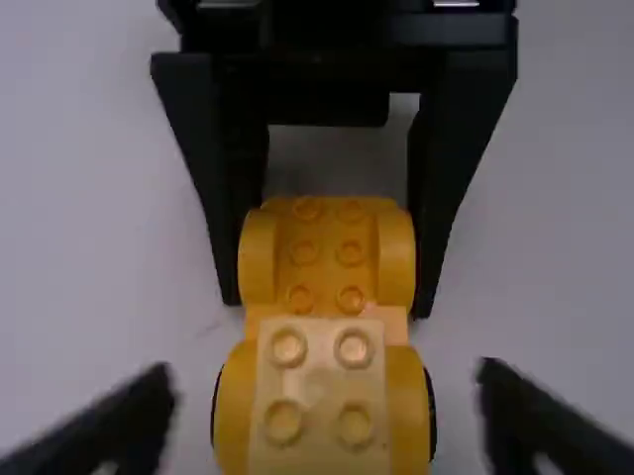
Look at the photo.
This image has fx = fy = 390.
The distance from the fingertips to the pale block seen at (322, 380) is 4 mm.
